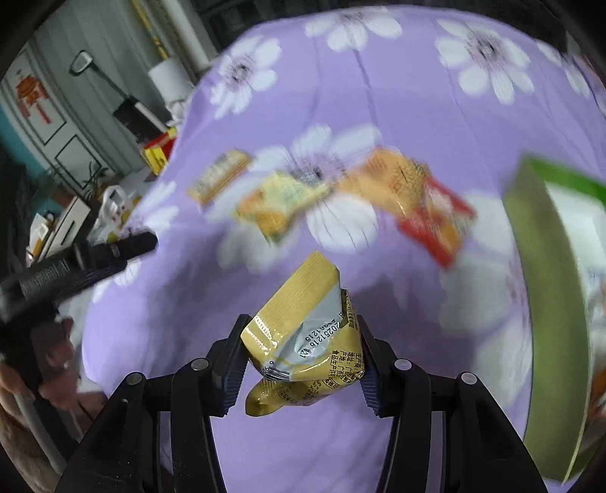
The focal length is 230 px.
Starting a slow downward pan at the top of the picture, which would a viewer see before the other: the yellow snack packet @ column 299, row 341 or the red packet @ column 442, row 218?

the red packet

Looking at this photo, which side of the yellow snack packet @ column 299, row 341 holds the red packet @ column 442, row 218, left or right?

right

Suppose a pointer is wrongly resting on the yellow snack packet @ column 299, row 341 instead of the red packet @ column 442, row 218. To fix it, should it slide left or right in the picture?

right

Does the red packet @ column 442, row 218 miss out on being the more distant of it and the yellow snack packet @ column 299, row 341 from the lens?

no

